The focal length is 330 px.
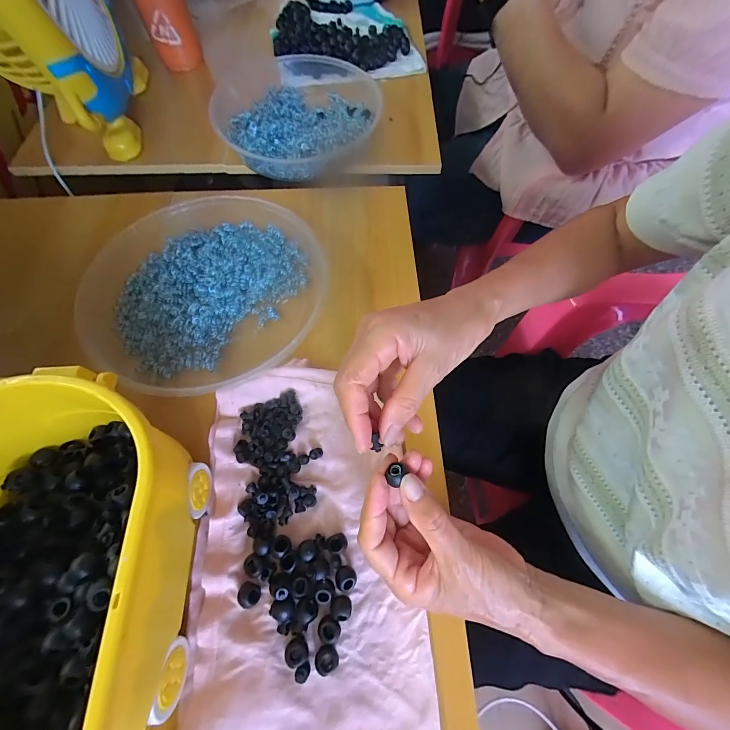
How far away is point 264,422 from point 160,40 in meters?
0.630

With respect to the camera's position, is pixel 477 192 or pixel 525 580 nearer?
pixel 525 580

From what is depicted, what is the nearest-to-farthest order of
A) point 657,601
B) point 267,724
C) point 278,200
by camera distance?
point 267,724, point 657,601, point 278,200

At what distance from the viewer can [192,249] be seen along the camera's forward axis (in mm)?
371

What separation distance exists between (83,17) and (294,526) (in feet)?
2.046

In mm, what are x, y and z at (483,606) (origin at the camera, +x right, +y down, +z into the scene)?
(73, 148, 205)

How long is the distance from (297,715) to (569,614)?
189 millimetres

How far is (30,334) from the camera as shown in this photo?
42.1 cm

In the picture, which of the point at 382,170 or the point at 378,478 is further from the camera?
the point at 382,170

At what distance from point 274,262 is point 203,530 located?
0.866 ft

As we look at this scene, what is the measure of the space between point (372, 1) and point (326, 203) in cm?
50.0

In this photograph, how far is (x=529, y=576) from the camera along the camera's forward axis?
0.227m

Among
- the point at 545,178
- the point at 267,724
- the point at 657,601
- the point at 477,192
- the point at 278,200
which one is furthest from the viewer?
the point at 477,192

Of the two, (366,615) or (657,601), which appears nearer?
(366,615)

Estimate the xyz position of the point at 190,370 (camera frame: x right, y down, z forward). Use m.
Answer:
(-0.166, 0.005, 0.317)

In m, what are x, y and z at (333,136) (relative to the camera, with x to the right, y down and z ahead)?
(-0.042, -0.300, 0.436)

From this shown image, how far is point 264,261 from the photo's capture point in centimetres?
36.3

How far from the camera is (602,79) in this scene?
41.8 centimetres

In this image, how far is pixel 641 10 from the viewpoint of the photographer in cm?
40.0

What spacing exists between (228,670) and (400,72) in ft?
2.516

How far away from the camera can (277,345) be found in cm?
33.6

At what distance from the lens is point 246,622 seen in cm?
23.3

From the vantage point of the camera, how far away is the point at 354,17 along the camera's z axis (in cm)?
58.5
